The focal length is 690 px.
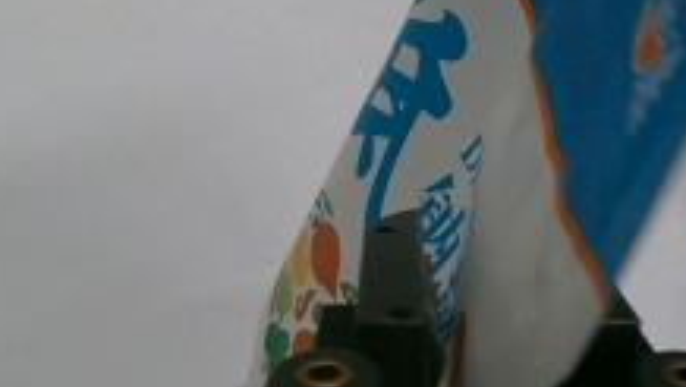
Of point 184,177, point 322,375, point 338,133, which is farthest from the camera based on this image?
point 338,133

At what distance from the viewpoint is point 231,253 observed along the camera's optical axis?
0.735ft

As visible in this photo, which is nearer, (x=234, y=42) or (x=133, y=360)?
(x=133, y=360)

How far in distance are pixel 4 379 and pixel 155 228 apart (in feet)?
0.207

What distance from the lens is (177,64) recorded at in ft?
0.899

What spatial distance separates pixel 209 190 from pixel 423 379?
172 mm

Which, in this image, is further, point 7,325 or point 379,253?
point 7,325

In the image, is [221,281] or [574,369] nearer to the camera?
[574,369]

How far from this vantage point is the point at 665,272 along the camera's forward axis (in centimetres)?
26.9

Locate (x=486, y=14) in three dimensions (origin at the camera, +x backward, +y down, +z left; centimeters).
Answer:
(-9.4, -2.4, -2.0)

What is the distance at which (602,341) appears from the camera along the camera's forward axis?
0.248ft

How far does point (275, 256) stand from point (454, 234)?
135 mm

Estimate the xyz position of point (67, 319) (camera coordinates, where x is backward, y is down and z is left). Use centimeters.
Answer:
(-19.6, 3.6, 7.7)

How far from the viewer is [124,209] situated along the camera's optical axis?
0.738 feet

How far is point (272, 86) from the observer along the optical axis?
0.280 metres

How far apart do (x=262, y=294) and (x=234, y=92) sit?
0.091 metres

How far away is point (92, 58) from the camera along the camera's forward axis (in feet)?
0.870

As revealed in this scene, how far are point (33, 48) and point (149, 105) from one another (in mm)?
47

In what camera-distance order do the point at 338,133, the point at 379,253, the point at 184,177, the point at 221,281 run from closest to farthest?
the point at 379,253, the point at 221,281, the point at 184,177, the point at 338,133

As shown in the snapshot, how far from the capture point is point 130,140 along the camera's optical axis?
0.800ft

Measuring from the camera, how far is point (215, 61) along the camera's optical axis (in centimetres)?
28.0

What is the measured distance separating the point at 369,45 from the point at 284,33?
38 millimetres

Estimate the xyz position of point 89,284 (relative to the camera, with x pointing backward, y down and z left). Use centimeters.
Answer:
(-20.5, 2.7, 7.4)
